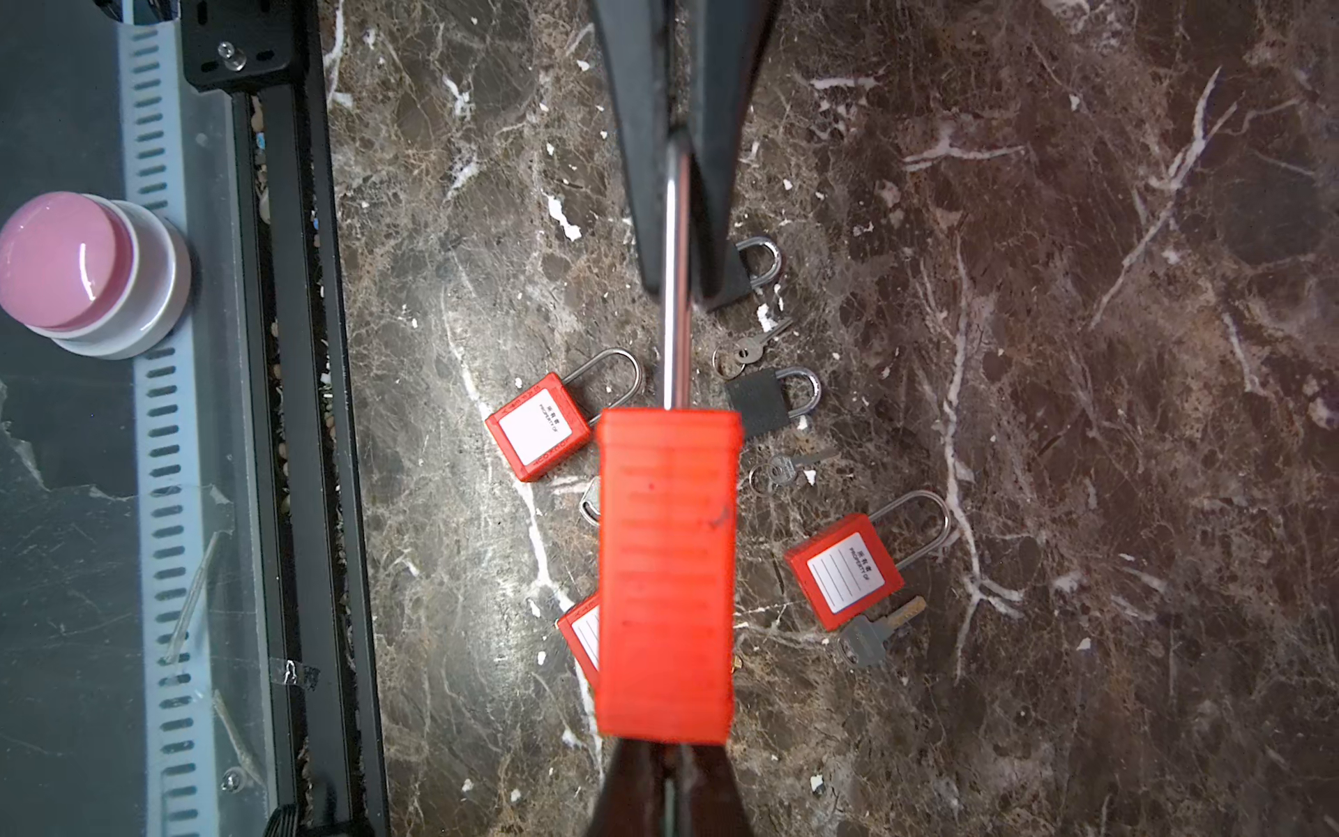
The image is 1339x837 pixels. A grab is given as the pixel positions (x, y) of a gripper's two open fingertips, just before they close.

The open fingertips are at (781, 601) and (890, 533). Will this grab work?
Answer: Yes

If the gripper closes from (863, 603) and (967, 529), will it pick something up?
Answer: No

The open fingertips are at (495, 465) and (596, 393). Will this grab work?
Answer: Yes

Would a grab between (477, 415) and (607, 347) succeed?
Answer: No

